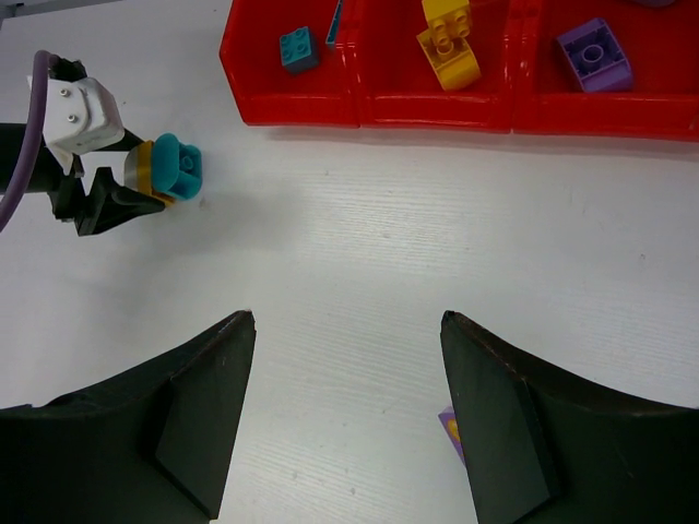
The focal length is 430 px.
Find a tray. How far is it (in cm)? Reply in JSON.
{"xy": [360, 109], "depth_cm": 34.5}
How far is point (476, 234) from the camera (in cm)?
33.3
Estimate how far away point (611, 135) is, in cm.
28.6
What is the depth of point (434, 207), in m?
0.349
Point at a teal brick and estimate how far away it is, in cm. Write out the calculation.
Position in the image: (295, 49)
Endpoints: (290, 32), (305, 70)
Apparent size = √((305 − 290)² + (70 − 32)²) = 41 px
Real size ≈ 3.7 cm
Distance from the camera = focal length × real size / apparent size = 430 × 3.7 / 41 = 38.8 cm
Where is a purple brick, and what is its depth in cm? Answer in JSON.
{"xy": [593, 55], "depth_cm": 30.2}
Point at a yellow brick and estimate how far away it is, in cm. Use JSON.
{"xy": [450, 45], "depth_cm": 33.8}
